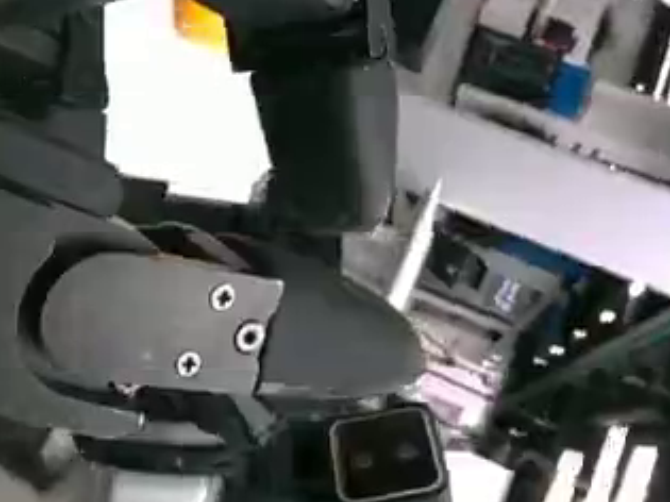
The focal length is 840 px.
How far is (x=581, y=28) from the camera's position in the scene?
5225mm

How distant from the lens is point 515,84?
5260 mm

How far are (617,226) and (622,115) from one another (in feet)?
7.163

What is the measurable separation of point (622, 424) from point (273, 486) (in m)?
5.208

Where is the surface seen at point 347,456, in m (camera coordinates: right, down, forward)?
(0.004, 0.077, 0.325)

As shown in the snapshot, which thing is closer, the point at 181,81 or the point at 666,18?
the point at 181,81

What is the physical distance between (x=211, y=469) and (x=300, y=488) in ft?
0.122

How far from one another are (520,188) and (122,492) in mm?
3116

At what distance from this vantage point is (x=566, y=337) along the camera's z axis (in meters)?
5.435

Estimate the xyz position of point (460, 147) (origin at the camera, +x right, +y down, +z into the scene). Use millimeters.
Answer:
(490, -414, 3348)

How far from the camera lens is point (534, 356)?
5.470 meters

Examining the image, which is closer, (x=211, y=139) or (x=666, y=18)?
(x=211, y=139)

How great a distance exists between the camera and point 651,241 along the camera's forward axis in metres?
3.197

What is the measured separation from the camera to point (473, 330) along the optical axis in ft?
17.983

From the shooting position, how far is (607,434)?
517.9cm

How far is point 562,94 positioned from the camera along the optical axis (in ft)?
17.080
